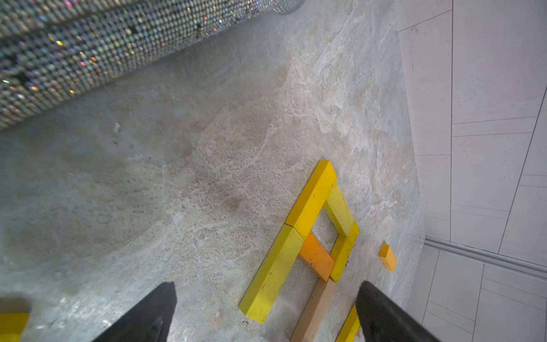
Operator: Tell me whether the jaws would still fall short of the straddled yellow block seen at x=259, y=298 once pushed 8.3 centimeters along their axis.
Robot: no
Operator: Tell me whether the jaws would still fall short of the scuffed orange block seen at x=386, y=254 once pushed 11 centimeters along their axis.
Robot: yes
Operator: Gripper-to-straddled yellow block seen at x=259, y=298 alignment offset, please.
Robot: left by 0.6 centimeters, then down by 8.3 centimeters
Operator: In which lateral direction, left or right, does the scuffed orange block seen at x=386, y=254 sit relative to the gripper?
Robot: right
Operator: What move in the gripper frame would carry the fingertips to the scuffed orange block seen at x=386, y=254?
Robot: right by 25.9 centimeters, then down by 23.0 centimeters, then forward by 23.4 centimeters
